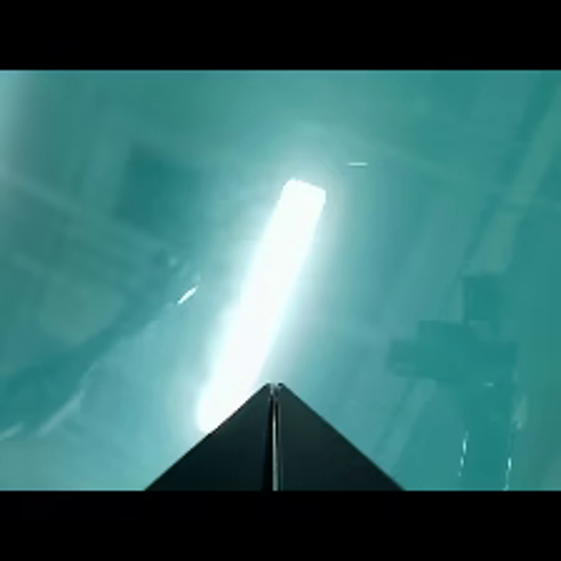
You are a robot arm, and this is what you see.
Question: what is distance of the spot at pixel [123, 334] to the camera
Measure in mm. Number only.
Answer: 401

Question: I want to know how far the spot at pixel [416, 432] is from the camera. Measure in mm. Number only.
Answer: 340

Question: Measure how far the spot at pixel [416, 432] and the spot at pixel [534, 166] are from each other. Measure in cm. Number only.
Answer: 16.2

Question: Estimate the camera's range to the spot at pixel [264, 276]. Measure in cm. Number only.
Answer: 36.6

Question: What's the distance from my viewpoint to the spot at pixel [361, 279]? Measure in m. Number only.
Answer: 0.346

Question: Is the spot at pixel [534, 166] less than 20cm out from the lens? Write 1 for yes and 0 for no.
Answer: 0

